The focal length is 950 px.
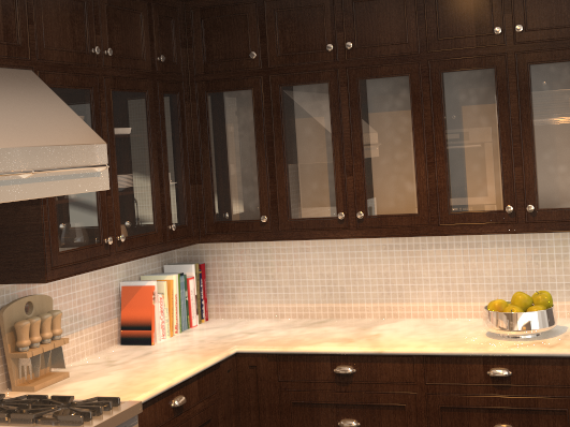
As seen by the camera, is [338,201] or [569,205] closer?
[569,205]

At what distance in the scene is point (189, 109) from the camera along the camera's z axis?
4633 mm

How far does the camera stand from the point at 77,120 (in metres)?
3.43

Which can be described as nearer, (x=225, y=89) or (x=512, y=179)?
(x=512, y=179)

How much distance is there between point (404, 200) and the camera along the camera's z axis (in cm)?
427

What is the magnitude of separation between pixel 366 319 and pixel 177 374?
47.0 inches

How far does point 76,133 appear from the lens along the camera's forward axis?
3333 millimetres

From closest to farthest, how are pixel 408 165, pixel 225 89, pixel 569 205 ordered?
pixel 569 205
pixel 408 165
pixel 225 89

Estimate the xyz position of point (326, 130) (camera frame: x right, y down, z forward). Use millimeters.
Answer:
(195, -387, 4385)

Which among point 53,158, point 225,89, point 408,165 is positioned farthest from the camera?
point 225,89

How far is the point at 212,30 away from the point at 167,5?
24cm

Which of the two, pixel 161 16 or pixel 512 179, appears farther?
pixel 161 16

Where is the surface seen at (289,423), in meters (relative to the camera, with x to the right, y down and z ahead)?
(0.02, 0.92, 4.25)

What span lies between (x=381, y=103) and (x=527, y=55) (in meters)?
0.69

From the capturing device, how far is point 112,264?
13.1 feet

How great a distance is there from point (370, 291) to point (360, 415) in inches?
29.3

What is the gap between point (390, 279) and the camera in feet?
15.2

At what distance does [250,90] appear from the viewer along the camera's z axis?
4.51 metres

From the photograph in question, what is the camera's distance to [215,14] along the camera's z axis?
454cm

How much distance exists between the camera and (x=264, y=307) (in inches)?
193

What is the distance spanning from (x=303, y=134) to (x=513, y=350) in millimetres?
1387

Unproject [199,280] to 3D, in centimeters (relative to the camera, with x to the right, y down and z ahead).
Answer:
(-44, 34, 492)

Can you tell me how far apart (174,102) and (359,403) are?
1634 millimetres
